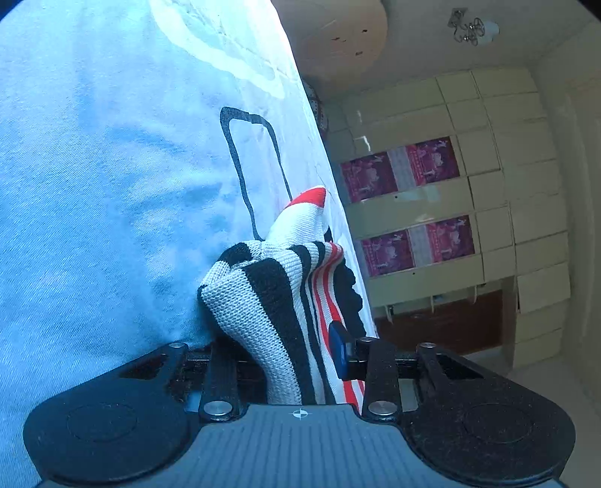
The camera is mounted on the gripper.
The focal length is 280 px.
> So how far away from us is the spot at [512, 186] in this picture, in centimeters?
210.7 centimeters.
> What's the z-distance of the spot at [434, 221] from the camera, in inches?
Depth: 97.0 inches.
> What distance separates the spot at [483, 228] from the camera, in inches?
Estimated at 91.7 inches.
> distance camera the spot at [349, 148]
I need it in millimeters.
It's roughly 2453 millimeters from the lens.
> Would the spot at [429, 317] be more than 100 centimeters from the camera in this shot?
Yes.
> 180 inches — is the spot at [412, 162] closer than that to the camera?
Yes.
